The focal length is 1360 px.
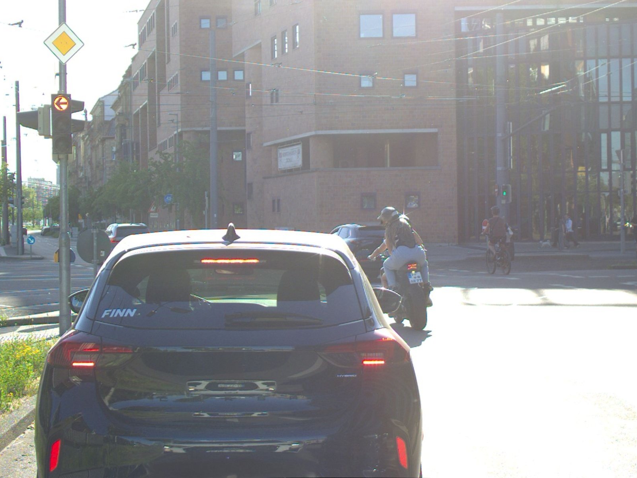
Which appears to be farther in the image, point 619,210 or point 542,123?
point 619,210

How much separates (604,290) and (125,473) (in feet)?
80.4

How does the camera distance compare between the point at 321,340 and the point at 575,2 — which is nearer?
the point at 321,340

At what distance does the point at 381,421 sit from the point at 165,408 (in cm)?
91

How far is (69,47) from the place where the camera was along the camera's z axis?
60.1 feet

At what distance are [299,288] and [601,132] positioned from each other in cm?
6814

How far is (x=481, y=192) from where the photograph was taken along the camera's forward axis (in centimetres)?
7513

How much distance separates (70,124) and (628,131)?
188 feet

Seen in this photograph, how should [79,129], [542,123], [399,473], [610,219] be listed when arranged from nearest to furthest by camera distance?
[399,473], [79,129], [542,123], [610,219]

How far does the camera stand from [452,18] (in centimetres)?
7469

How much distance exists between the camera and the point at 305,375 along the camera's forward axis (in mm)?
5447

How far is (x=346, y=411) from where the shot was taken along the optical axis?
5.51m

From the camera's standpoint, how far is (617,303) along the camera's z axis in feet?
83.1

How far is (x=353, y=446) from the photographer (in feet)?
18.1

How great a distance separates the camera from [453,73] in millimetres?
74724

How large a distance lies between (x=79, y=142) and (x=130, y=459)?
13008 mm

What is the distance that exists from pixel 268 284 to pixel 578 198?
224 feet

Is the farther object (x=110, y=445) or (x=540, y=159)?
(x=540, y=159)

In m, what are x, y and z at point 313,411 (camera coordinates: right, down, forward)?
(-0.02, 0.70, 5.58)

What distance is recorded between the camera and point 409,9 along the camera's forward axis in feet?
245

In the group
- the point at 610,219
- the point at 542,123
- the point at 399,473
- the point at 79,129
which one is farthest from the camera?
the point at 610,219

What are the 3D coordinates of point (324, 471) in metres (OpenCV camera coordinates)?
(0.02, 0.93, 5.50)

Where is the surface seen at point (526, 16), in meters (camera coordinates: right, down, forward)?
(11.54, -12.26, 75.95)
